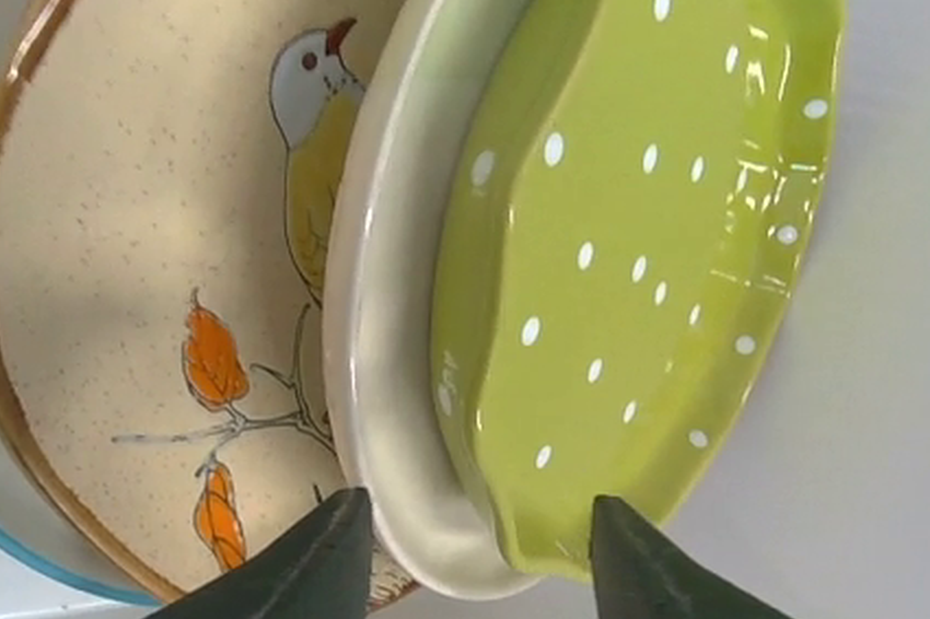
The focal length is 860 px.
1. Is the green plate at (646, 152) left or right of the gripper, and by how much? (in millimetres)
42 mm right.
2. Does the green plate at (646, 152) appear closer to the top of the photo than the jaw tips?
Yes.
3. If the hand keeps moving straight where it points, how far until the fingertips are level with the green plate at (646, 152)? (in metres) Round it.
0.11 m.
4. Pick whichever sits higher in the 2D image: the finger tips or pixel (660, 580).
The finger tips.
